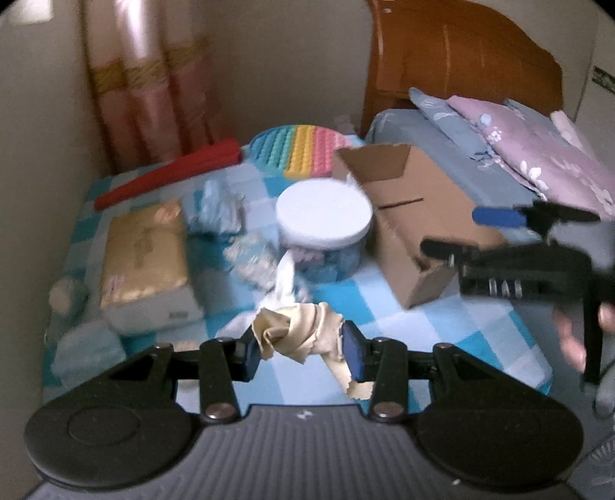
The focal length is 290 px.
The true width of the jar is 8.5 cm.
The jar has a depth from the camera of 27.3 cm.
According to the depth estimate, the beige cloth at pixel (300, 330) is 13.4 cm from the camera.
